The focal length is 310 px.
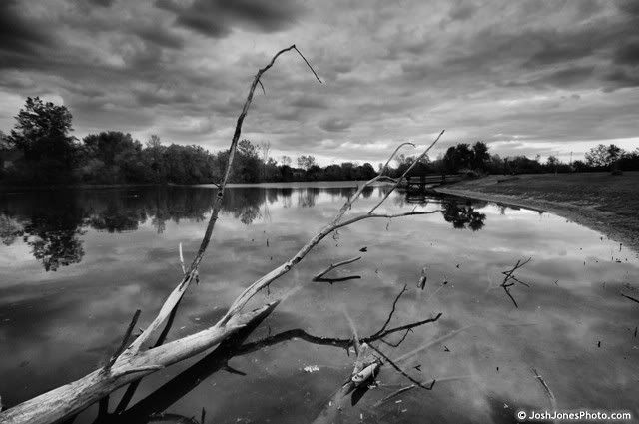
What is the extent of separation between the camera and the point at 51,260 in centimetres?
1150

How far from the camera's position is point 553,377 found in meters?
4.80

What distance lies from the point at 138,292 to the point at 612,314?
37.8 ft

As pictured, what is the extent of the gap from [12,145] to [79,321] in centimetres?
10481

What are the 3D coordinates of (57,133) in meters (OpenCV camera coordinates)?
(-62.32, -18.76, 74.38)

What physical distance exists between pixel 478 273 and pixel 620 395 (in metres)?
5.51

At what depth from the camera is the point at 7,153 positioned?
76.8 metres

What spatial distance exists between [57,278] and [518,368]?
1218 centimetres

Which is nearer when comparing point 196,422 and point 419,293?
point 196,422

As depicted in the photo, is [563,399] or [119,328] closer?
[563,399]

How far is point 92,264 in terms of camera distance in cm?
1102

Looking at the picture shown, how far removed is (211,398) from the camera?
445 centimetres

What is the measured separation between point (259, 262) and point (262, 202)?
26.0 m

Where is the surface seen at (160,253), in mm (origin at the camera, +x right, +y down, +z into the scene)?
(-6408, 1687, 12586)

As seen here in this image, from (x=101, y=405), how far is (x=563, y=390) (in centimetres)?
649

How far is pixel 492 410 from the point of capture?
418 cm

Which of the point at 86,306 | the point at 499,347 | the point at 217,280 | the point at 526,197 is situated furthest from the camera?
the point at 526,197

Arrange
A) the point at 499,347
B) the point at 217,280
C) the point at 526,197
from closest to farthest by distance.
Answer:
the point at 499,347, the point at 217,280, the point at 526,197

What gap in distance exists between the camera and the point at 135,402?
14.2 feet

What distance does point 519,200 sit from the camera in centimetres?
3491

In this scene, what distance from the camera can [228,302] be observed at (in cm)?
785

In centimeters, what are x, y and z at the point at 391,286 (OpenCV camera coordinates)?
(205, 212, 886)

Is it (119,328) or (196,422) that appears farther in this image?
(119,328)
